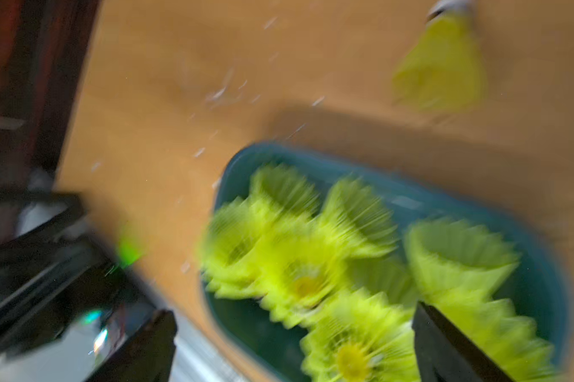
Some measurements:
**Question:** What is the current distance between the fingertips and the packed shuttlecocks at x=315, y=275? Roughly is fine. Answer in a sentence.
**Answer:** The packed shuttlecocks at x=315, y=275 lies roughly 13 cm from the fingertips.

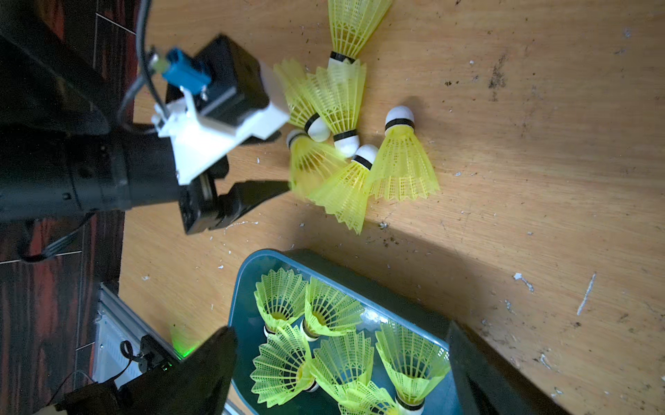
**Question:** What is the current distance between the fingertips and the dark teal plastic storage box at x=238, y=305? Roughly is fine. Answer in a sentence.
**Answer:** The dark teal plastic storage box at x=238, y=305 lies roughly 20 cm from the fingertips.

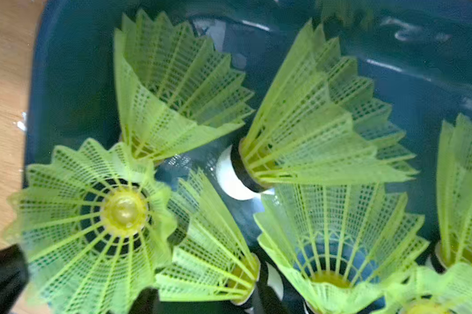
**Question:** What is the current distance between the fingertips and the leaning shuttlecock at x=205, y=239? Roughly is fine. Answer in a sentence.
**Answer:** The leaning shuttlecock at x=205, y=239 lies roughly 5 cm from the fingertips.

